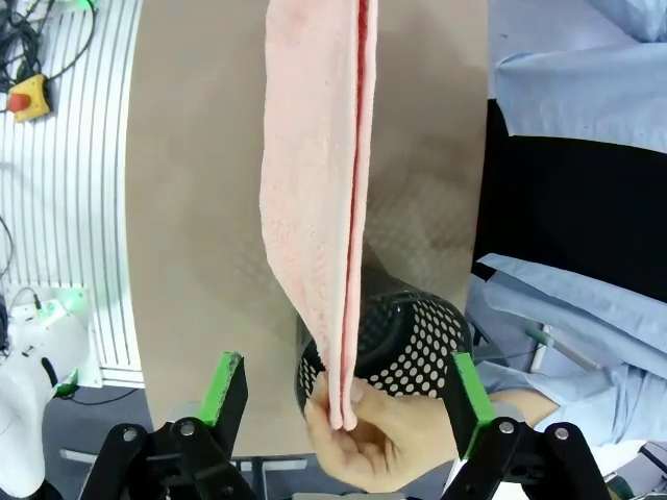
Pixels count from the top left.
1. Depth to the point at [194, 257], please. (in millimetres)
approximately 563 millimeters
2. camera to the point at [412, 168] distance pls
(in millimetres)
approximately 600 millimeters
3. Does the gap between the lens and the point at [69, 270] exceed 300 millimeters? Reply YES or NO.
YES
